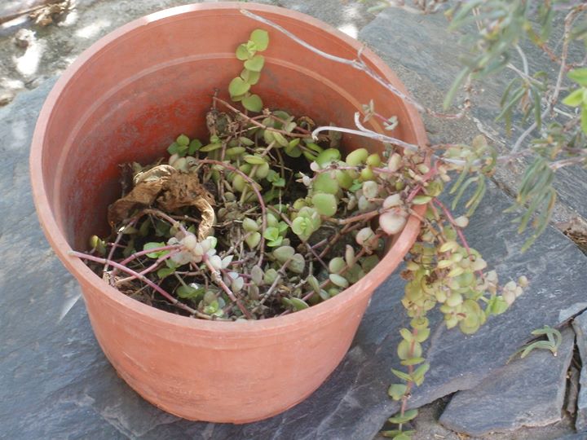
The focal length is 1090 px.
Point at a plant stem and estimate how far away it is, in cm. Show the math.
Position in the image: (142, 279)
Endpoints: (70, 251), (210, 318)
Size in pixels = √((210 − 70)² + (318 − 251)²) = 155 px
Actual size ≈ 7.1 cm
Depth = focal length × actual size ÷ size in pixels = 1090 × 7.1 ÷ 155 = 49.9 cm
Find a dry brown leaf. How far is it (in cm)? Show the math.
Position in the image: (166, 196)
Endpoints: (112, 204), (214, 199)
Size in pixels = √((214 − 112)² + (204 − 199)²) = 102 px
Actual size ≈ 4.9 cm
Depth = focal length × actual size ÷ size in pixels = 1090 × 4.9 ÷ 102 = 52.4 cm
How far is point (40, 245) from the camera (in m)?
0.59
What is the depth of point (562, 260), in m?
0.58
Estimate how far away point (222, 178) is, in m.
0.55
